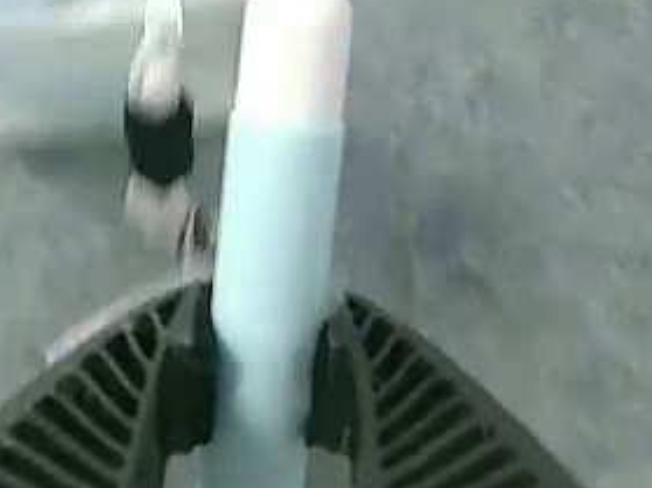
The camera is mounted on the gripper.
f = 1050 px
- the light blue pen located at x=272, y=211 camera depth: 126 millimeters
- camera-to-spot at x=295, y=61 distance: 122 millimeters
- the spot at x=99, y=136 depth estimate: 471 millimeters
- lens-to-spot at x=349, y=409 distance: 121 millimeters
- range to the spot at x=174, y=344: 123 millimeters
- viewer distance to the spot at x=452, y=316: 409 millimeters
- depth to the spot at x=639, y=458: 372 millimeters
